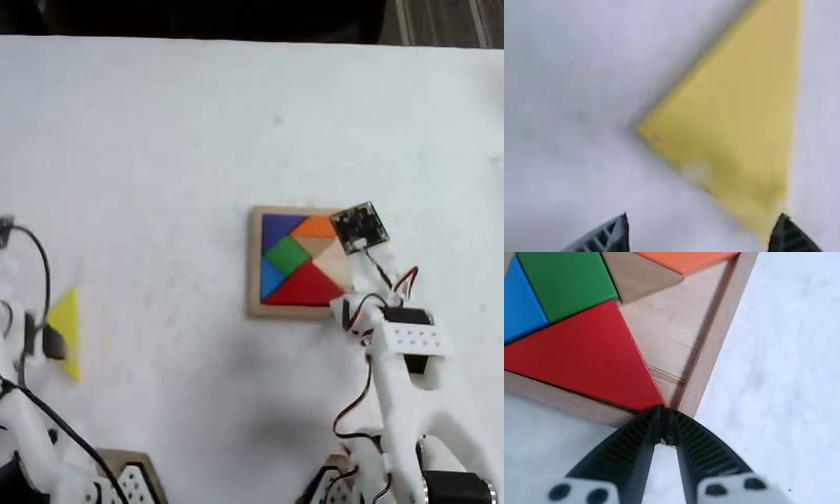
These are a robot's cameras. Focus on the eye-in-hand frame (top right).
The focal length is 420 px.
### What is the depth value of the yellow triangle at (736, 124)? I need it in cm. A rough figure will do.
14 cm.

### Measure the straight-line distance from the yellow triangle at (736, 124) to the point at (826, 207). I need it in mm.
46 mm.

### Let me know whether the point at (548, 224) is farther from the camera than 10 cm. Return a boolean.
True

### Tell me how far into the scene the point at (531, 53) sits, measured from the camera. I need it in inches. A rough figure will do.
5 in.

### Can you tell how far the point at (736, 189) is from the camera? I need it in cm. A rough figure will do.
15 cm.

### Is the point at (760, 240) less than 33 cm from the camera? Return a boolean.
True

